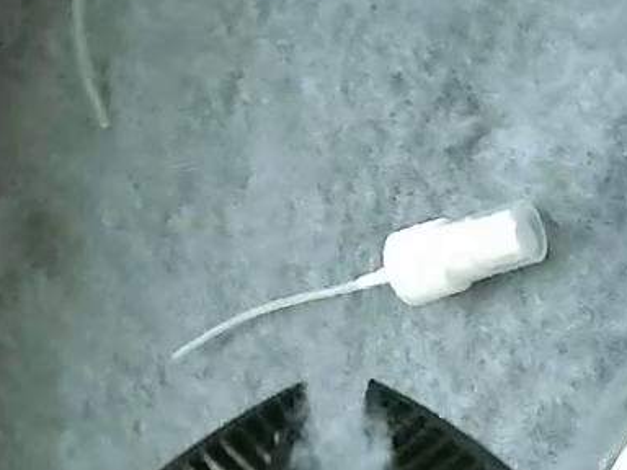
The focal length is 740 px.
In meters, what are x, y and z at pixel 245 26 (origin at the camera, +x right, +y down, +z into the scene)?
(-0.024, -0.073, 0.266)

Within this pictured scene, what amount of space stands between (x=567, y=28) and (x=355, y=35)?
0.068 metres

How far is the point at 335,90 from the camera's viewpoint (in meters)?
0.246

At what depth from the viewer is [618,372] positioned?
198 mm

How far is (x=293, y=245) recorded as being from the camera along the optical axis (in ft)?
0.850

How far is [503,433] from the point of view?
0.713ft

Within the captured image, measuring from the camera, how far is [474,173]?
0.219 meters

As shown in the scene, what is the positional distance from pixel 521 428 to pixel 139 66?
0.198 meters

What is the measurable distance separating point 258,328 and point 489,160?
4.18 inches

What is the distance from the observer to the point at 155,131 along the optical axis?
29.5 cm

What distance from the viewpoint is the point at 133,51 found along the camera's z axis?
0.300 meters

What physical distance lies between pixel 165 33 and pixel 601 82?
0.165 metres

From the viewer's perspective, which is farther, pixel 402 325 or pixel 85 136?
pixel 85 136

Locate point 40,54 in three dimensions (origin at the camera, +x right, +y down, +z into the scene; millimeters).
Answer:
(-119, -78, 333)

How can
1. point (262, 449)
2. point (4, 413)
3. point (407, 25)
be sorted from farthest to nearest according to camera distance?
point (4, 413) > point (407, 25) > point (262, 449)

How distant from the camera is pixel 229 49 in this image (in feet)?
0.890

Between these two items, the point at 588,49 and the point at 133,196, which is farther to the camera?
the point at 133,196

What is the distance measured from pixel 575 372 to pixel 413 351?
5.1 cm

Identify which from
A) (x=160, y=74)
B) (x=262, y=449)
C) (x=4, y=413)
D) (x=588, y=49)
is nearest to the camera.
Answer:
(x=262, y=449)

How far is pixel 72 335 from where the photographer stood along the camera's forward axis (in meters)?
0.333

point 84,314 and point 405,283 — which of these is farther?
point 84,314

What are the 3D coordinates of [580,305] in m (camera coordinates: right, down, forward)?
(0.074, 0.020, 0.203)

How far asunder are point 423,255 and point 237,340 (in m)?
0.096
